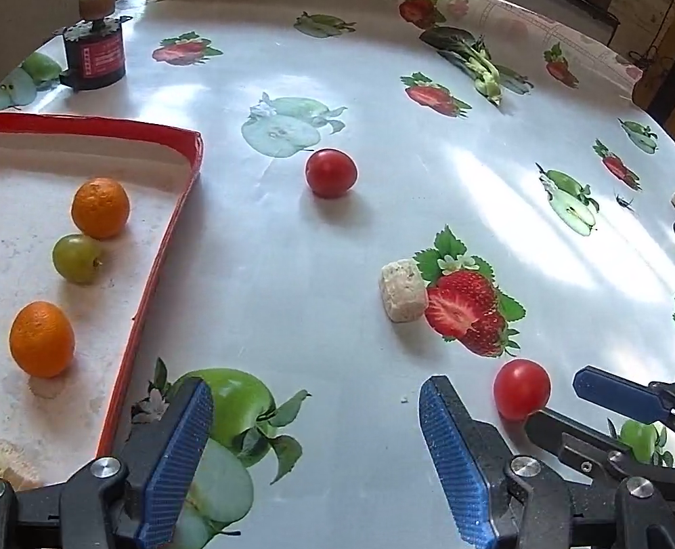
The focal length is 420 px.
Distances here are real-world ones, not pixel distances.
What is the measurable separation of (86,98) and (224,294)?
252 mm

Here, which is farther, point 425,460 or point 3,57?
point 3,57

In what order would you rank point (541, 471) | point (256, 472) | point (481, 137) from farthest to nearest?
point (481, 137) → point (256, 472) → point (541, 471)

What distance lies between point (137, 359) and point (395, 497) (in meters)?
0.14

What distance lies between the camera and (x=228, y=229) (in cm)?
24.5

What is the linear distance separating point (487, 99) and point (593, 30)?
117.7 cm

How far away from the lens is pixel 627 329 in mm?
270

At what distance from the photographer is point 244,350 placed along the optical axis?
0.20m

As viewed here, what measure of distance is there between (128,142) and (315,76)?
8.17 inches

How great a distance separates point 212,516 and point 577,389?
0.639ft

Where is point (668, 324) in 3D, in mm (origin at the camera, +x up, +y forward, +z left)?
(-45, 287, -299)

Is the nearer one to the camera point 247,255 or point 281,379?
point 281,379

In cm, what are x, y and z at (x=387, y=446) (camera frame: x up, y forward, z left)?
(-8.2, 18.7, -2.5)

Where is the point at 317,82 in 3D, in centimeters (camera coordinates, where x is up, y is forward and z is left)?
(18.6, 37.5, 1.7)

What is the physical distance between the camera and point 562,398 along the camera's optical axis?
22.2 cm

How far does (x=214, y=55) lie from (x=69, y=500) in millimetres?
426

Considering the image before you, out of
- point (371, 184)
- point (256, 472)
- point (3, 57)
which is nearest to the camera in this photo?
point (256, 472)

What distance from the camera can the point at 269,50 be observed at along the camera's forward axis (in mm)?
403

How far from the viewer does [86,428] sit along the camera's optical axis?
0.16 m

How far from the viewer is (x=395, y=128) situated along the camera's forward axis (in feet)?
1.14

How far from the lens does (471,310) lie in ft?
0.81

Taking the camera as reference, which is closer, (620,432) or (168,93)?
(620,432)

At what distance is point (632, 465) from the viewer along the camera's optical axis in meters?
0.12
